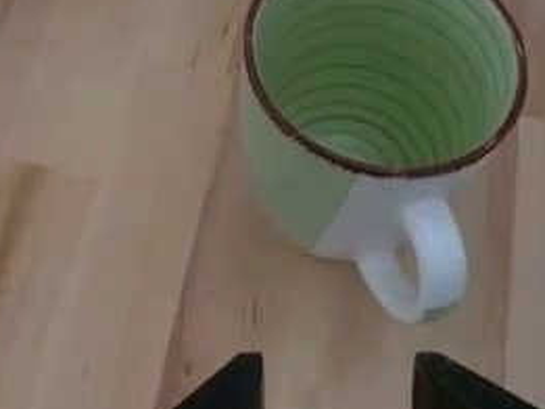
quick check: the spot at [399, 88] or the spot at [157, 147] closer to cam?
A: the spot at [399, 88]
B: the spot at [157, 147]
A: the spot at [399, 88]
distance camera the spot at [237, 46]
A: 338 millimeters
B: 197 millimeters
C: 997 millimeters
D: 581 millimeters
A: 338 millimeters
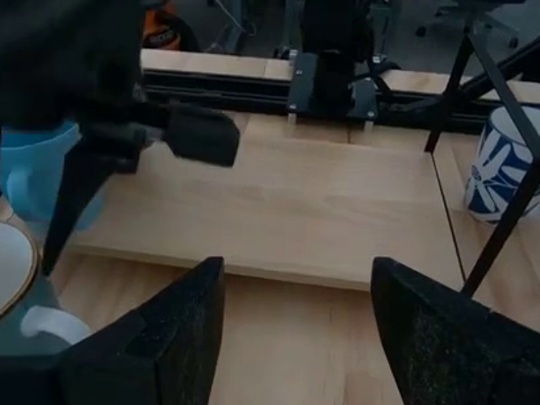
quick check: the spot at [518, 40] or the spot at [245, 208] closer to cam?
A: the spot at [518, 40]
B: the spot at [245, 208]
B: the spot at [245, 208]
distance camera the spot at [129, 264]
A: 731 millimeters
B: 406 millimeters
B: 406 millimeters
